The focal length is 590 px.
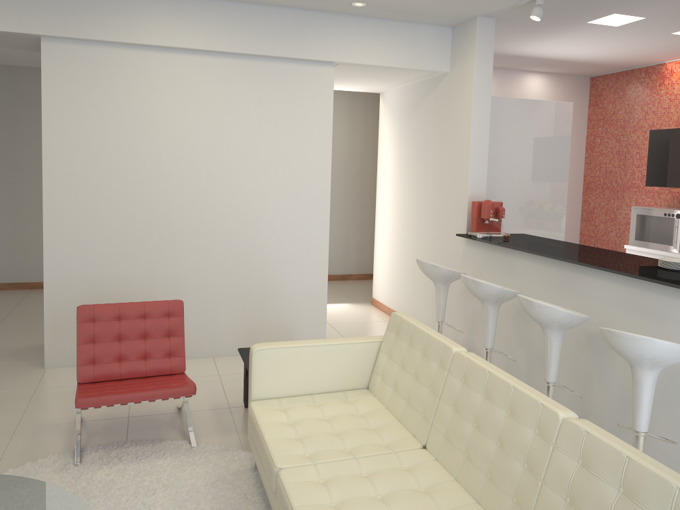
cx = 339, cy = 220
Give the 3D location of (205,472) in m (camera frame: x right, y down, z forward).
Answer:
(-0.78, 1.45, 3.39)

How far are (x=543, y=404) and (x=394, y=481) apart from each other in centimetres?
76

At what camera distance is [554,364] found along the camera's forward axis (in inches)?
147

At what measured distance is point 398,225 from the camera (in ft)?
22.9

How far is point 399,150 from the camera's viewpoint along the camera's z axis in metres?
6.97

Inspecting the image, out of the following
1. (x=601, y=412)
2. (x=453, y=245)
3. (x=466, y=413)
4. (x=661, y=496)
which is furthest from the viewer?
(x=453, y=245)

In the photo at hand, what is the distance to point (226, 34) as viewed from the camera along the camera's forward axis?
16.8 feet

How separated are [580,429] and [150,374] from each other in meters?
2.90

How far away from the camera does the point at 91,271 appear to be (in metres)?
5.04

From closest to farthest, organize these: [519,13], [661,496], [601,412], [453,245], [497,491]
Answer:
[661,496], [497,491], [601,412], [519,13], [453,245]

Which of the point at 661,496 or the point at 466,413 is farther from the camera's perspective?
the point at 466,413

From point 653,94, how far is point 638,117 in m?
0.34

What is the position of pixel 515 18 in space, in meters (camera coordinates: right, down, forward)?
(1.61, -1.84, 5.38)

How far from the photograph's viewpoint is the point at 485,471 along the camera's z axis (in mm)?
2398

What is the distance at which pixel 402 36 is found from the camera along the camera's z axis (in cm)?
561

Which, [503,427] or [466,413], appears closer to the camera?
[503,427]

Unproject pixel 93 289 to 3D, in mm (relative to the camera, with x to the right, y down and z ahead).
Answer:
(-2122, 598, 5056)

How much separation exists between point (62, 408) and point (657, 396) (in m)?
3.94

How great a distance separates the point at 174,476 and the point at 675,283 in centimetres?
299

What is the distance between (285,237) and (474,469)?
3381 millimetres

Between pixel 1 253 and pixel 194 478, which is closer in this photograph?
pixel 194 478

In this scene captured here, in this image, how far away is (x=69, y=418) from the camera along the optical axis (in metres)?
4.05

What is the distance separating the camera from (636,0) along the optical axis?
15.4 feet
